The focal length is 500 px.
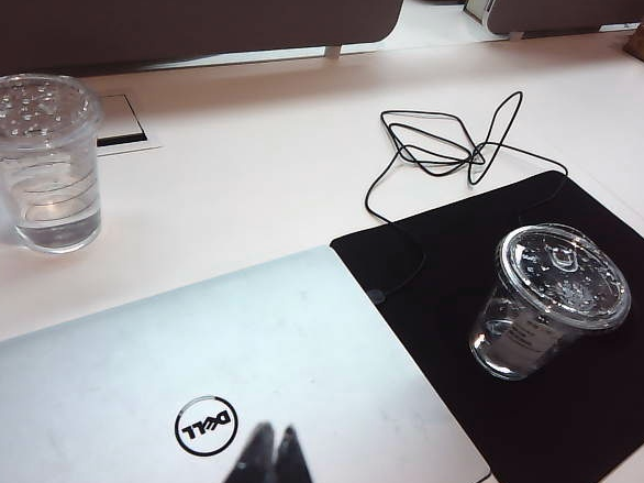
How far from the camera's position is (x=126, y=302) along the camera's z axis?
410 millimetres

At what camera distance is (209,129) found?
594 millimetres

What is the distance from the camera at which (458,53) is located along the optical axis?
2.876 feet

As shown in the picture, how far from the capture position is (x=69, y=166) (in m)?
0.372

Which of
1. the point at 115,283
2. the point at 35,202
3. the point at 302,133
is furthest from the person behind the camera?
the point at 302,133

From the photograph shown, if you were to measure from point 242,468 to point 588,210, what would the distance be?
50.9 centimetres

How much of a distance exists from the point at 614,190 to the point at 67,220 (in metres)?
0.642

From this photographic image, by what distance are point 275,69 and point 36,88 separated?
39.8 centimetres

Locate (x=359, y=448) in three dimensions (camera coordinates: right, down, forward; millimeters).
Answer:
(26, 141, 340)

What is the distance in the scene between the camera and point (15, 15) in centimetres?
52.8

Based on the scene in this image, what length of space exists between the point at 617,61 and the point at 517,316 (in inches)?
34.04

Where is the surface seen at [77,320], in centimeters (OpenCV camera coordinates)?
(-17.9, 5.8, 36.9)

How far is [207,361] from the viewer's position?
14.37 inches

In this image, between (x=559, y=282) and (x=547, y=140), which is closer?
(x=559, y=282)

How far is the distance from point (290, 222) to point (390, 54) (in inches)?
17.80

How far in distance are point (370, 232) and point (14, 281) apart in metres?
0.319

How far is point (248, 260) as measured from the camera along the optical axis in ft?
1.521

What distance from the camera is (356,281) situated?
44.4 centimetres

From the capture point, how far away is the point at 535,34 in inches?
39.47

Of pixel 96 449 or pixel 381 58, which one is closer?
pixel 96 449

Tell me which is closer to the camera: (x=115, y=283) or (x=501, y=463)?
(x=501, y=463)

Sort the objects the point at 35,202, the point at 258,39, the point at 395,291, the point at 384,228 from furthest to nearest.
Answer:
the point at 258,39
the point at 384,228
the point at 395,291
the point at 35,202

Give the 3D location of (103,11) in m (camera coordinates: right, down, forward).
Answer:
(-0.245, -0.258, 0.566)
